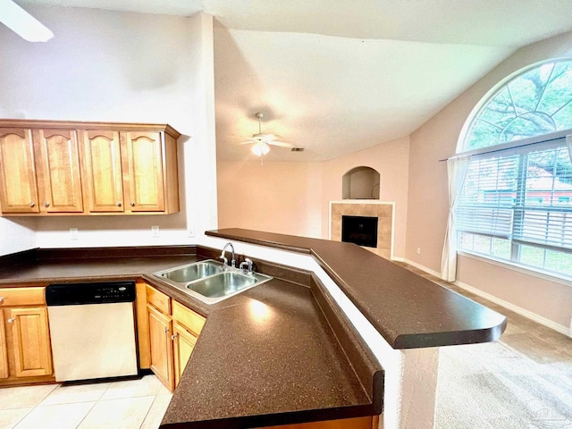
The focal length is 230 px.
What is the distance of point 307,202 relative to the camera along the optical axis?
6.64 meters

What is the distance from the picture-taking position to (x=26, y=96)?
6.99ft

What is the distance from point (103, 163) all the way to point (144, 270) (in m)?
1.02

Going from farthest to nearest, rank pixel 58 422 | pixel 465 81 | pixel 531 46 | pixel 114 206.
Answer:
pixel 465 81, pixel 531 46, pixel 114 206, pixel 58 422

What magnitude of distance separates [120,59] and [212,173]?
1371 mm

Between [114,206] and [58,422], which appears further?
[114,206]

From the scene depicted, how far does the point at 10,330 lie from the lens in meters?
1.75

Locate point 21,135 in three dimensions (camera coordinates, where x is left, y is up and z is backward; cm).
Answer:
(220, 66, -194)

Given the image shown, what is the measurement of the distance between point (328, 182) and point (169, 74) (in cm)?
482

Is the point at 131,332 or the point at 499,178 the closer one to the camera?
the point at 131,332

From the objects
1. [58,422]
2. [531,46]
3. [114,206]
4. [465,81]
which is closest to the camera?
[58,422]

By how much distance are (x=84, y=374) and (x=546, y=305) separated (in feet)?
15.1

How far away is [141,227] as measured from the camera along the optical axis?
7.89ft

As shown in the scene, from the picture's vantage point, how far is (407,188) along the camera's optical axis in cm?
520

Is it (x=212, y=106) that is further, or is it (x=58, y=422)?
(x=212, y=106)

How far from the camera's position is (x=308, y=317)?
3.87 ft

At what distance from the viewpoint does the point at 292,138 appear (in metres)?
4.84

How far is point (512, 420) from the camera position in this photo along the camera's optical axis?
1517 millimetres

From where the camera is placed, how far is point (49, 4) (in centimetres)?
211

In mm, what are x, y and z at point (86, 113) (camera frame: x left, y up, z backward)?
(1882, 947, -2201)

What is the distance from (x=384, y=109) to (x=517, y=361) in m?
3.66

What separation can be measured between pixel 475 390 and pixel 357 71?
11.5 feet

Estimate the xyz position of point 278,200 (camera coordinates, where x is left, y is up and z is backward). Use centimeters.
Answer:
(21, 38, -648)
